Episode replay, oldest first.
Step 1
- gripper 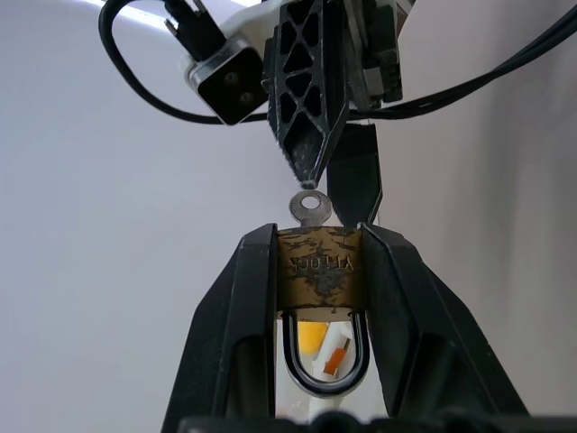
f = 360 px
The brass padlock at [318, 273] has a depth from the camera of 3.4 in.
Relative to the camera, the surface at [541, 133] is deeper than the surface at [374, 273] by 5.2 in.
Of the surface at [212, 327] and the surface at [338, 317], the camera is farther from the surface at [338, 317].
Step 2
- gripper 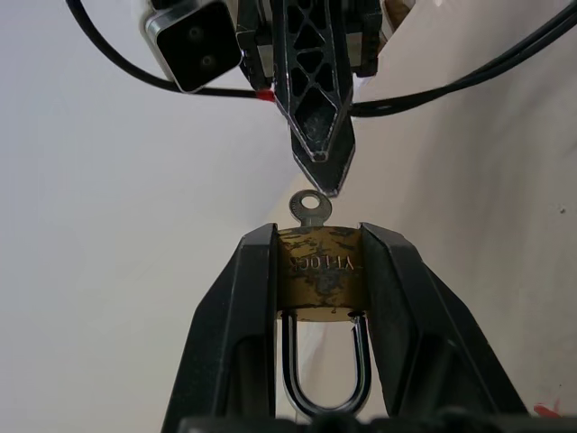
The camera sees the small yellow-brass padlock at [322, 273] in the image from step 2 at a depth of 3.4 in.
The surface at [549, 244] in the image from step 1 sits 7.4 in from the camera.
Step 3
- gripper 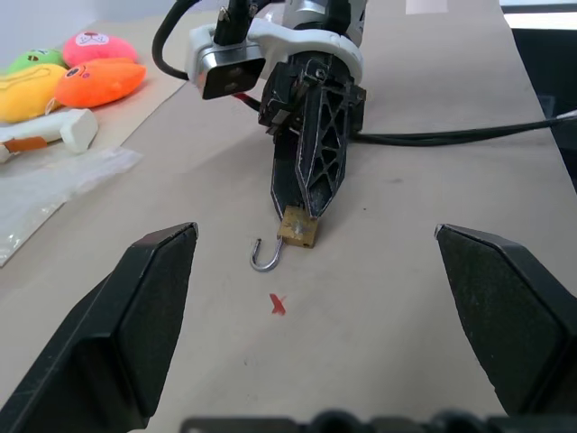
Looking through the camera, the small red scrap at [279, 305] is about 7.7 in away.
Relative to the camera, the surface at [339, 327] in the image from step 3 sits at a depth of 7.1 in.
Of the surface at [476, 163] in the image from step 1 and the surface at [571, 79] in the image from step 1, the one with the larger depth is the surface at [476, 163] in the image from step 1.
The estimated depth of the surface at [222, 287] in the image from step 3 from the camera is 8.3 in.
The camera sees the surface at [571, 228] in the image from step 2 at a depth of 6.1 in.
